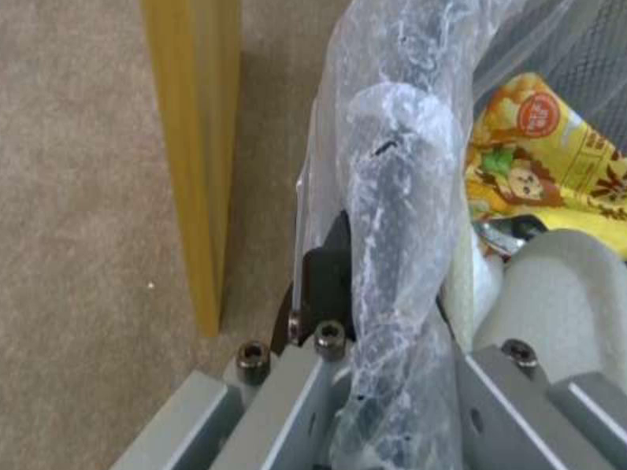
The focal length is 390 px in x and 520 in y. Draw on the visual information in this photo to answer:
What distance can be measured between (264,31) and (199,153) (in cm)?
45.4

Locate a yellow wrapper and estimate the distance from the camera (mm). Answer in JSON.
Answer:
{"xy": [566, 168], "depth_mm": 169}

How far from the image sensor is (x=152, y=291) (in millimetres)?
420

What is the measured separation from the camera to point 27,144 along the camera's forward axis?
1.594 feet

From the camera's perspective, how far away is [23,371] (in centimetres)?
37.0

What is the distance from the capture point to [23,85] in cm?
52.7

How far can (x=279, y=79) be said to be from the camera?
0.60 m

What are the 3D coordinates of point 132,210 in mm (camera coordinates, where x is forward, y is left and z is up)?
(461, 216, 22)

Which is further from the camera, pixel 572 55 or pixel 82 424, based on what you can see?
pixel 82 424

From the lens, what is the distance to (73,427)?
1.160 ft

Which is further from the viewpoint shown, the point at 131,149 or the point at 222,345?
the point at 131,149

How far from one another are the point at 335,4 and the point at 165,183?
1.369 ft

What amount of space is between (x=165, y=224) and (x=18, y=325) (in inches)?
6.37

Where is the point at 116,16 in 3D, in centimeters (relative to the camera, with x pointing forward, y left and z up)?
(61.2, 31.1, 25.8)

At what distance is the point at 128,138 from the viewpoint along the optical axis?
509mm

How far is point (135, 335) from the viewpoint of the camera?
39.6 centimetres

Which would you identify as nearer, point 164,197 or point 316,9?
point 164,197

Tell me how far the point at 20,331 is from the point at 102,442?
129mm
